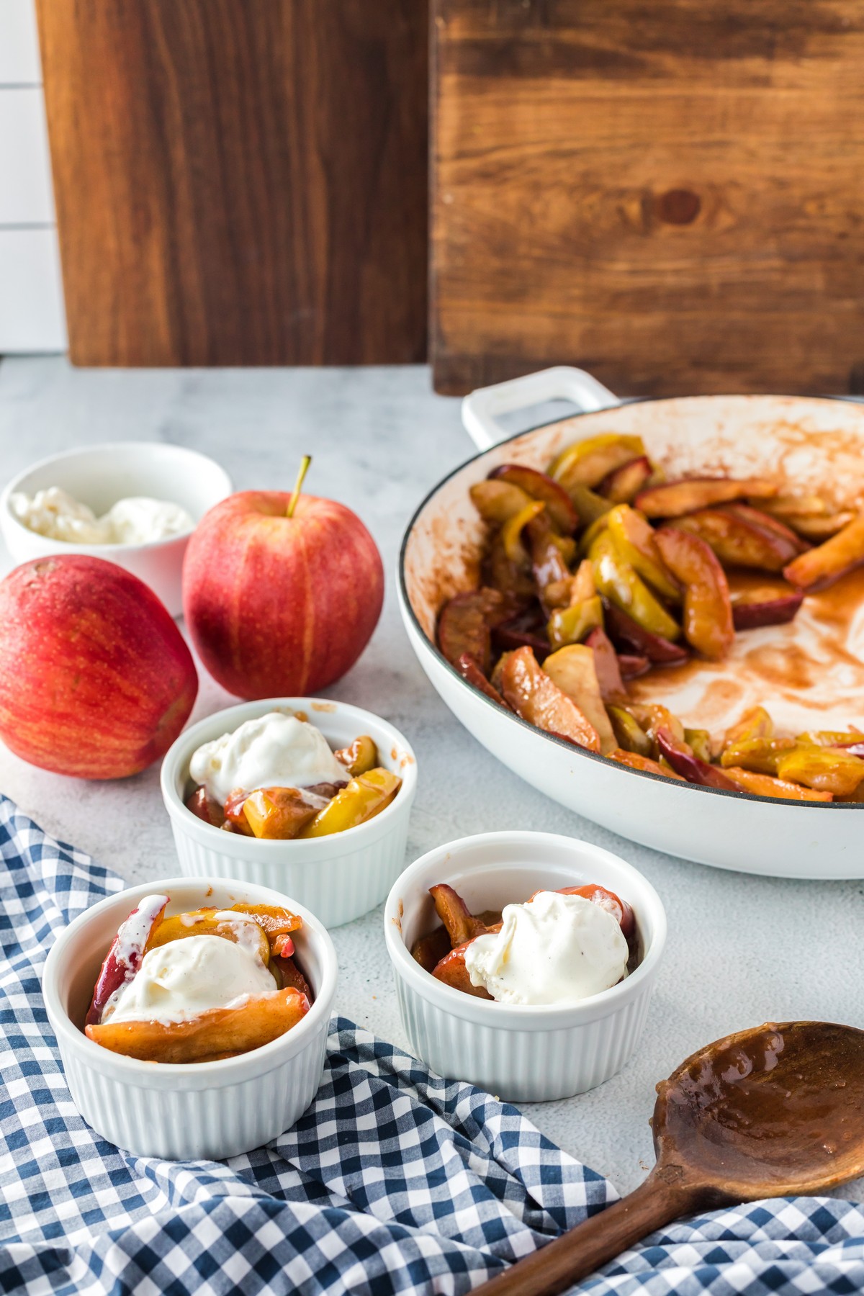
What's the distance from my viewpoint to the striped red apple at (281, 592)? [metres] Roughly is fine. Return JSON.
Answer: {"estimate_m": 0.77}
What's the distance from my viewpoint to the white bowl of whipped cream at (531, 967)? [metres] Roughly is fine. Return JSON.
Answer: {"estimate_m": 0.59}
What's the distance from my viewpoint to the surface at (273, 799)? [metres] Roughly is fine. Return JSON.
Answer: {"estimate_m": 0.67}
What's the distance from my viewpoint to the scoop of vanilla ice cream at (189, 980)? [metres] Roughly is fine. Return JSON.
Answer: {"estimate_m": 0.58}
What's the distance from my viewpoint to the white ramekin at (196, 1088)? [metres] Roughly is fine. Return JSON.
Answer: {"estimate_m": 0.57}
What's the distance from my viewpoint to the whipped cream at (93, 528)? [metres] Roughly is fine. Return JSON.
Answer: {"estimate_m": 0.87}
